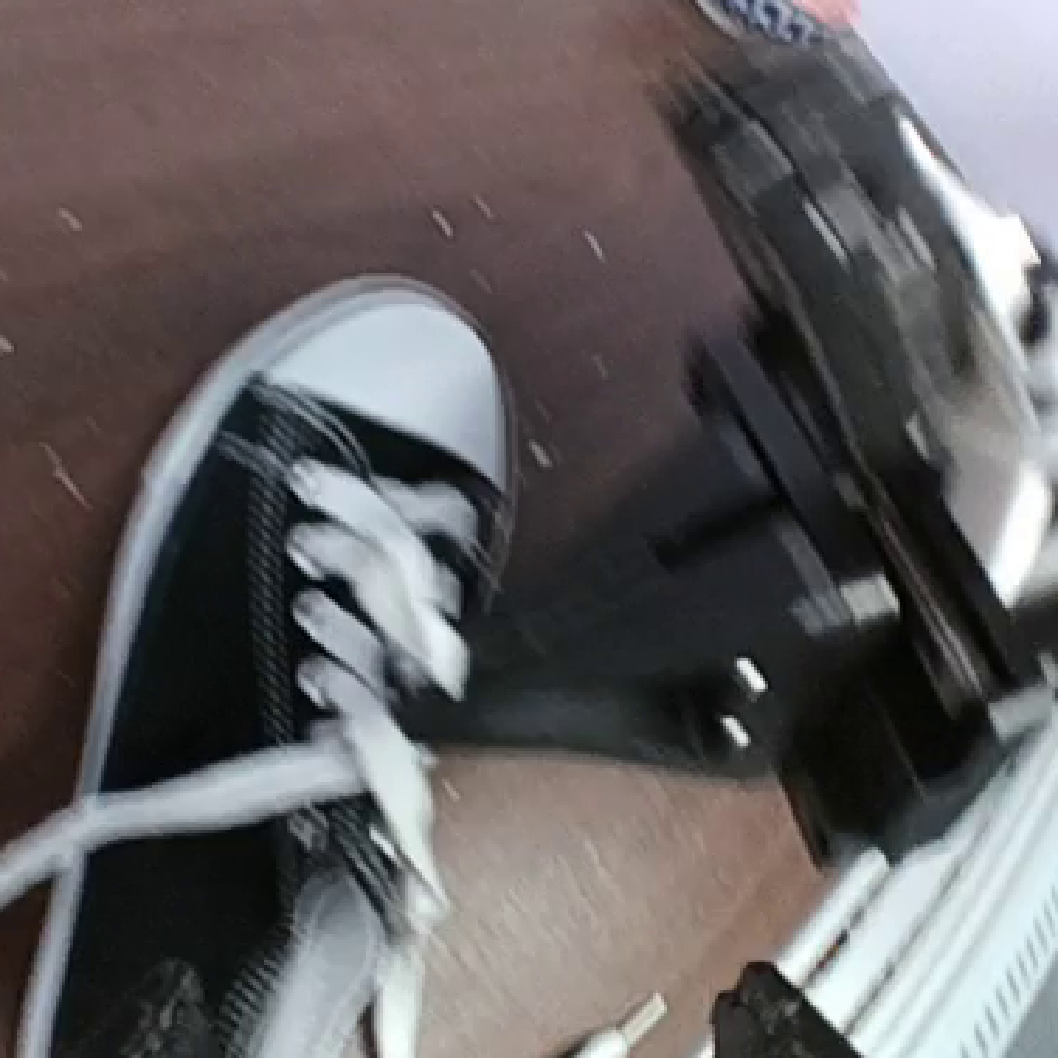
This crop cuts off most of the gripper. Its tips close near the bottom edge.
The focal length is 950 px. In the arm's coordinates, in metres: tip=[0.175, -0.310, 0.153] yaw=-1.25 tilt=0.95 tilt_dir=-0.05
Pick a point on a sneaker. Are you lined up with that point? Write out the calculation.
Sneaker: at (316, 530)
Where the gripper would land, going straight down: (236, 967)
Error right in the picture ~ 0.010 m
Error up in the picture ~ 0.099 m
Picture right, in the arm's axes = (cos(yaw), sin(yaw)) = (cos(-1.25), sin(-1.25)) = (0.315, -0.949)
Picture up, in the arm's axes = (-sin(yaw), cos(yaw)) = (0.949, 0.315)
Move = error right * picture right + error up * picture up = 0.010 * (0.315, -0.949) + 0.099 * (0.949, 0.315) = (0.097, 0.022) m
Target = tip + move = (0.175, -0.310) + (0.097, 0.022) = (0.272, -0.288) m
Distance to move = sqrt(0.097**2 + 0.022**2) = 0.099 m
Lined up (within 0.02 m)? 0.099 >= 0.02, so no
